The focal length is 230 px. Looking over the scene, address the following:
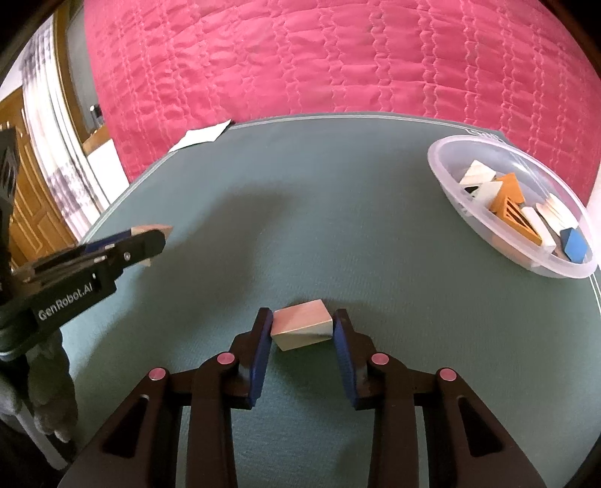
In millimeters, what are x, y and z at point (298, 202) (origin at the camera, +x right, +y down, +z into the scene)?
(-3, -48, 214)

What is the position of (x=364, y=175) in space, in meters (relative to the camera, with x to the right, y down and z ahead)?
(0.068, -0.085, 0.232)

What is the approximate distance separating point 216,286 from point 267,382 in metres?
0.08

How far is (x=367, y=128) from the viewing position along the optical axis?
0.33 metres

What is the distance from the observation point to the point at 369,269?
0.494 feet

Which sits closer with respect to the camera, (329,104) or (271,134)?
(271,134)

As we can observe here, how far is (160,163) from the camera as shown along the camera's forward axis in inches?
16.57

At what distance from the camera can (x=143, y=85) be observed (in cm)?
42.1

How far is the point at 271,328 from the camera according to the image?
112mm

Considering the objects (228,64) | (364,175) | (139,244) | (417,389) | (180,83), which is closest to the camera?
(417,389)

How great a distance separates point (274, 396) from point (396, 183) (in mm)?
215

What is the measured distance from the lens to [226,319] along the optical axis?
0.14m

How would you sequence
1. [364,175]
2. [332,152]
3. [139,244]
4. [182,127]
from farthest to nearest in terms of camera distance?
[182,127] > [332,152] > [364,175] > [139,244]

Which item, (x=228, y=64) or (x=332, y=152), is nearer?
(x=332, y=152)

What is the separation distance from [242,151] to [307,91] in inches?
8.81

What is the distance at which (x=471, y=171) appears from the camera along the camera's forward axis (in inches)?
7.06

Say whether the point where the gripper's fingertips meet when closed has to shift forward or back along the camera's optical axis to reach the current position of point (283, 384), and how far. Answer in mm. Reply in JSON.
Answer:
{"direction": "back", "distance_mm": 20}

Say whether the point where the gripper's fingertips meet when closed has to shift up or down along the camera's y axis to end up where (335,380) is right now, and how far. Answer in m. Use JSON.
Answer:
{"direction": "down", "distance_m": 0.029}

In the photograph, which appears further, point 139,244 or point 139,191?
point 139,191

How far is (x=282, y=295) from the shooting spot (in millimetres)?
149

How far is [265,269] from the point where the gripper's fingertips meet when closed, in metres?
0.05

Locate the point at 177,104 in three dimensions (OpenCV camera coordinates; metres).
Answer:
(-0.336, -0.406, 0.464)

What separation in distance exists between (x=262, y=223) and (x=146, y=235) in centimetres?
10.1

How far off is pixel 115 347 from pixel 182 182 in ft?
0.84

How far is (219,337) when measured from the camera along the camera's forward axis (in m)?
0.13

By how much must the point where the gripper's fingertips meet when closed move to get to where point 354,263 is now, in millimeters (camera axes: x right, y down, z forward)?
(36, -30, 27)

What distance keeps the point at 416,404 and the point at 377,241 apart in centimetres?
12.3
